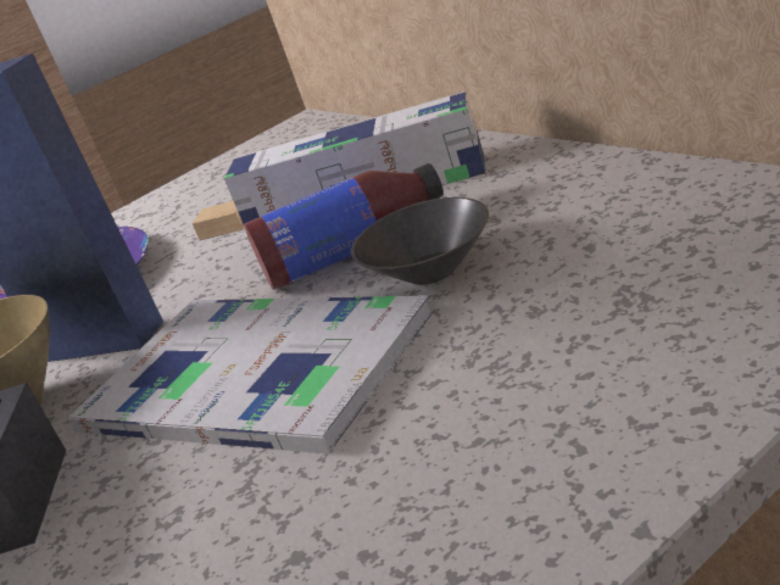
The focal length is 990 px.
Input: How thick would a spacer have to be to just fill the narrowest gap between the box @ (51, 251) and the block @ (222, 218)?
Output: About 14.9 centimetres.
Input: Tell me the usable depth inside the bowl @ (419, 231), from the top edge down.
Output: About 3.0 centimetres.
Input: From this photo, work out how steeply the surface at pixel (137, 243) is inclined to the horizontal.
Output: About 26°.
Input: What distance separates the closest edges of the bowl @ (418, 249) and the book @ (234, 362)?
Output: About 1.5 centimetres.
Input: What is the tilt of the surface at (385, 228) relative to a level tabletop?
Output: About 49°.
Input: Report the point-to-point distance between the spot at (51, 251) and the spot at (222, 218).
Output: About 21.0 centimetres.
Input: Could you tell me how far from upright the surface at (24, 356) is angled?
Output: About 23°.
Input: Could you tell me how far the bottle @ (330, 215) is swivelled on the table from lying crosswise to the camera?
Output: About 20°.
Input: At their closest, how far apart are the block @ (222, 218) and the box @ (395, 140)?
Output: About 0.9 centimetres.
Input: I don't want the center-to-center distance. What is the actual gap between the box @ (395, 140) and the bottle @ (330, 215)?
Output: About 4.1 centimetres.
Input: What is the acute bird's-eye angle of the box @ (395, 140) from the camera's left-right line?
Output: About 3°.
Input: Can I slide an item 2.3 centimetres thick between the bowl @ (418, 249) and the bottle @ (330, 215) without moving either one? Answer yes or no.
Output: No.
